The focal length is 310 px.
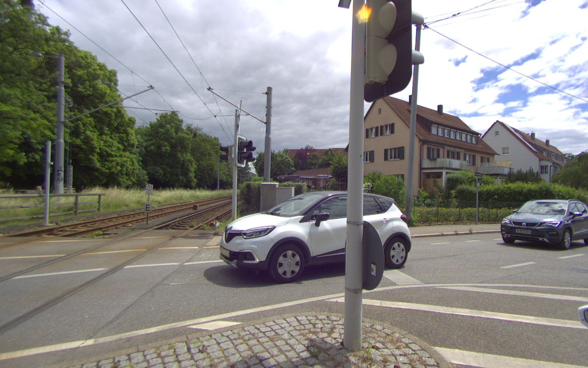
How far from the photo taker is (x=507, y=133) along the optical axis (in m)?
47.8

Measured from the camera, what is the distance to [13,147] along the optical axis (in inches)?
929

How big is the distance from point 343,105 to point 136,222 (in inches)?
407

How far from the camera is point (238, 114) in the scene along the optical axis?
10.4 m

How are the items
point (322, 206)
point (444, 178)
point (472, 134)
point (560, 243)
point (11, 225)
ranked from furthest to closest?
point (472, 134), point (444, 178), point (560, 243), point (11, 225), point (322, 206)

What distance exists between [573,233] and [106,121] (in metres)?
38.4

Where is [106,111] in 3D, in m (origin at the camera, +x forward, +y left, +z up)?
(32.77, 19.96, 7.35)

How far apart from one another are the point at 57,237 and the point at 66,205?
8295 mm

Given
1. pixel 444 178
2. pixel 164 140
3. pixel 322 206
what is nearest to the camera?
pixel 322 206

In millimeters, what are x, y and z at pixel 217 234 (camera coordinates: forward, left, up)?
(8913, 2239, -1426)

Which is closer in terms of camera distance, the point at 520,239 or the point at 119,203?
the point at 520,239

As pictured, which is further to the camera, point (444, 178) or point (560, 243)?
point (444, 178)

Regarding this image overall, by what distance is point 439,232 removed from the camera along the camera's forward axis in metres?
12.6

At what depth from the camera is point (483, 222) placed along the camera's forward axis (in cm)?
1685

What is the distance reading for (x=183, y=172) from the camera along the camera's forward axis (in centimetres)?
7081

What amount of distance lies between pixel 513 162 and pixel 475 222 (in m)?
39.0

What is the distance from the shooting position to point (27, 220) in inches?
440

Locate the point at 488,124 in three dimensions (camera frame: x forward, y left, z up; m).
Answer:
(50.07, -31.99, 9.41)

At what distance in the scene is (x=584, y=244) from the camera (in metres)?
10.0

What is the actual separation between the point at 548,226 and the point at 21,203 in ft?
64.4

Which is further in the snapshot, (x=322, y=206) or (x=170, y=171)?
(x=170, y=171)

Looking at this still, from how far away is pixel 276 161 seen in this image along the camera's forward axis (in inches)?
2033

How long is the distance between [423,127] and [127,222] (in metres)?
31.4
